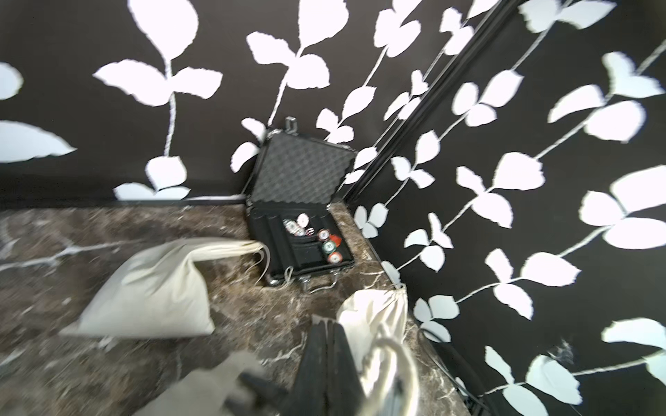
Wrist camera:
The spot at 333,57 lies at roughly 20 inches from the camera.
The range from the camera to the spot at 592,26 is 20 inches.
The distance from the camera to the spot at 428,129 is 31 inches.
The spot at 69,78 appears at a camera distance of 13 inches.
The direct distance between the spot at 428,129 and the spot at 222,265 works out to 29 inches.
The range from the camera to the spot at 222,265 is 21 inches.
